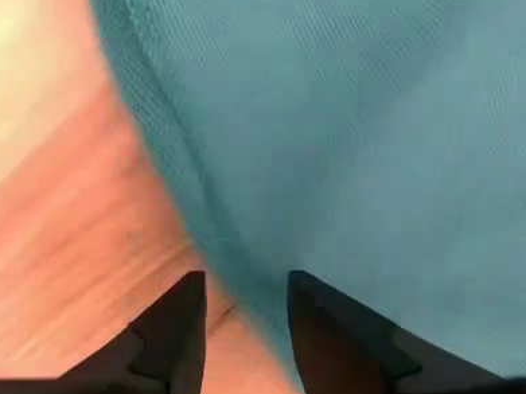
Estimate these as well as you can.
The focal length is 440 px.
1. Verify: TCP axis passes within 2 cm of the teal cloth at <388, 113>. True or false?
false
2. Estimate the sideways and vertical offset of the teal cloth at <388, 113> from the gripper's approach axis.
It's 3.2 cm to the right and 4.4 cm up.
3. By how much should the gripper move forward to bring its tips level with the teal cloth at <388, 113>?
Roughly 0.9 cm ahead of the tips.
